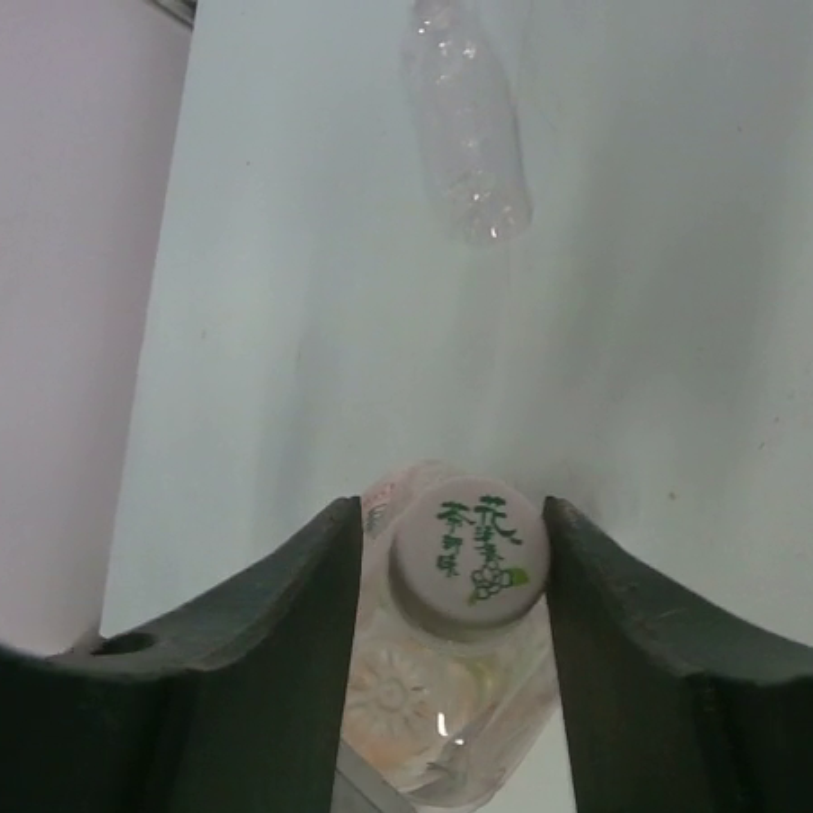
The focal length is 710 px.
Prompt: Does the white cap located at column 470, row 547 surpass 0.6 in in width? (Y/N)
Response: Y

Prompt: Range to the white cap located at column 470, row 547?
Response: 13.2 cm

